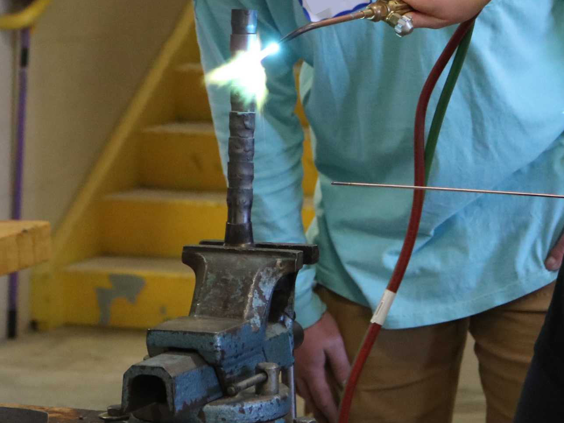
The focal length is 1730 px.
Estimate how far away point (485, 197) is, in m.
2.00
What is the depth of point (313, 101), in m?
2.01
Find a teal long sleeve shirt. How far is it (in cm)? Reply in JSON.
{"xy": [368, 75], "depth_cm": 197.6}
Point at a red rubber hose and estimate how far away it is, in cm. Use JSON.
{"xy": [414, 211], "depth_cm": 183.9}
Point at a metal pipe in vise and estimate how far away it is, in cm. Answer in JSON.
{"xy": [241, 139], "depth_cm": 162.0}
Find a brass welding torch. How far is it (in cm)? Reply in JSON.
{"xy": [370, 12], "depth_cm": 159.1}
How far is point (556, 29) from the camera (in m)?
2.04
